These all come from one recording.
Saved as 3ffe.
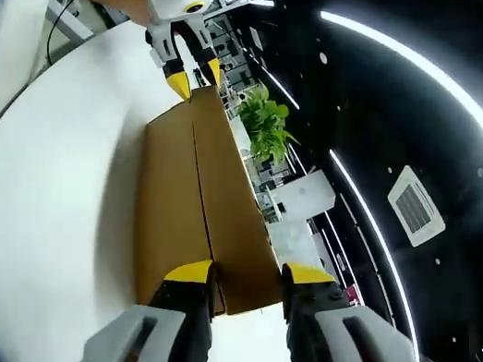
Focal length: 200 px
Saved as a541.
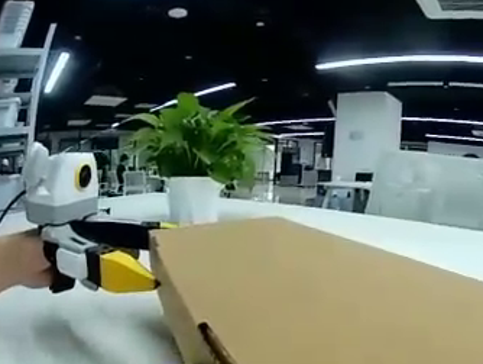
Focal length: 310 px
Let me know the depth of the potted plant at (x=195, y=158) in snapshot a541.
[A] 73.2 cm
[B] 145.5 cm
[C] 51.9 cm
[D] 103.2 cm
[A] 73.2 cm
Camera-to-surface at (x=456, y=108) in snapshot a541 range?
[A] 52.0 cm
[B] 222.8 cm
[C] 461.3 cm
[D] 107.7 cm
[C] 461.3 cm
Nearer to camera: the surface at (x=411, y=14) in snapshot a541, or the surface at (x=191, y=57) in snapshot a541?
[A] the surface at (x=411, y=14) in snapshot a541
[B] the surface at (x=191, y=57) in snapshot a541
[A] the surface at (x=411, y=14) in snapshot a541
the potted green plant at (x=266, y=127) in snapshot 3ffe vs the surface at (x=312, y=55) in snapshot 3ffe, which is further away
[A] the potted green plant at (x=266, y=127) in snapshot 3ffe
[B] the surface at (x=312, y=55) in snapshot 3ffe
[B] the surface at (x=312, y=55) in snapshot 3ffe
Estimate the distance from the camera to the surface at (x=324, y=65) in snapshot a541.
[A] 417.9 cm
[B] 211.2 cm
[A] 417.9 cm
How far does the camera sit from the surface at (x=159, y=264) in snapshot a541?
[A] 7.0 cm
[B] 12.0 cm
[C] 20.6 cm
[C] 20.6 cm
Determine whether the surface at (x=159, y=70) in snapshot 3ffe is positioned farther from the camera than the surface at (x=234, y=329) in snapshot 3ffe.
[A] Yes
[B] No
[A] Yes
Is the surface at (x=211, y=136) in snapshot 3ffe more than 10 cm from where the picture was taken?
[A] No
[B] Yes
[B] Yes
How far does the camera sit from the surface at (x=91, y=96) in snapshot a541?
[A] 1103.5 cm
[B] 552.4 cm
[B] 552.4 cm
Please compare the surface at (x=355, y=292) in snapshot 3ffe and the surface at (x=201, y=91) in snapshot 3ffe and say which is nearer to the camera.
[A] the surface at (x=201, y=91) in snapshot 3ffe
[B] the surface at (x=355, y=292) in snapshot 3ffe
[A] the surface at (x=201, y=91) in snapshot 3ffe
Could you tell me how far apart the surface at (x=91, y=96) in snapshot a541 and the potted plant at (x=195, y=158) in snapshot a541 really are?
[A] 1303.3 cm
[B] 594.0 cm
[B] 594.0 cm
